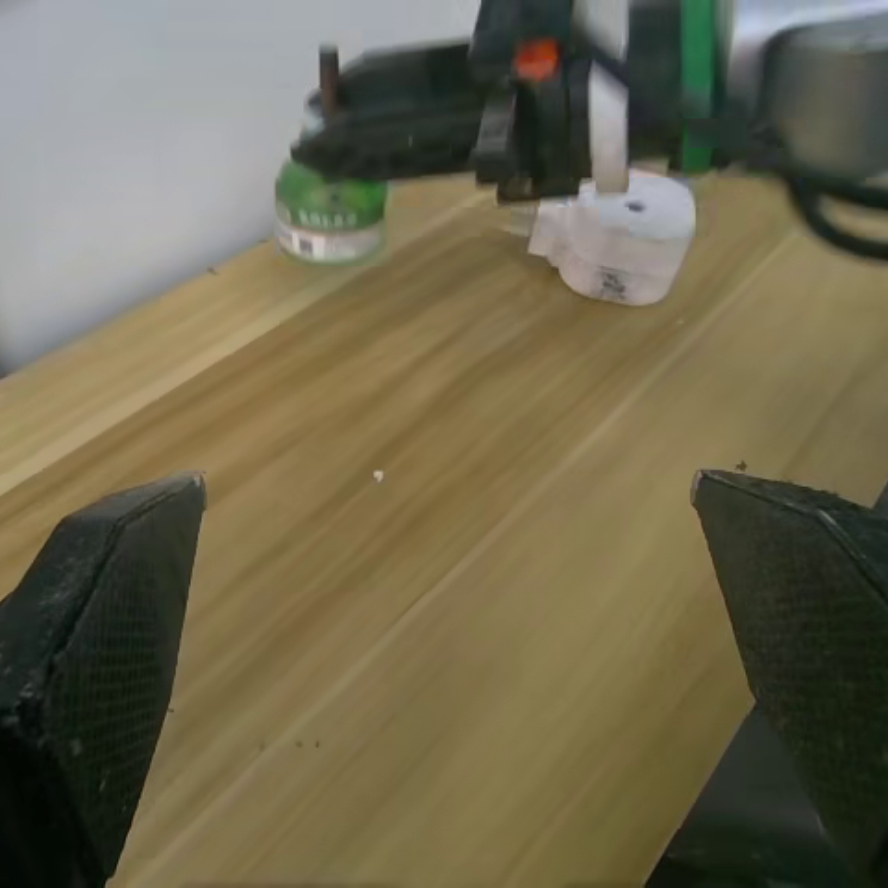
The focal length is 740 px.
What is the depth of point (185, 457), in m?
0.297
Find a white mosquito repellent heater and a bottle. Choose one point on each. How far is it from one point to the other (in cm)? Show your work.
White mosquito repellent heater: at (624, 243), depth ~ 34.9 cm
Bottle: at (332, 208), depth ~ 32.0 cm
Gap in the image plane ~ 13.7 cm
Depth gap = 34.9 - 32.0 = 2.9 cm
Straight-line distance = sqrt(gap in the image plane**2 + depth gap**2) = sqrt(13.7**2 + 2.9**2) = 14.0 cm
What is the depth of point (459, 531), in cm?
27.6
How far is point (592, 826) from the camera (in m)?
0.214
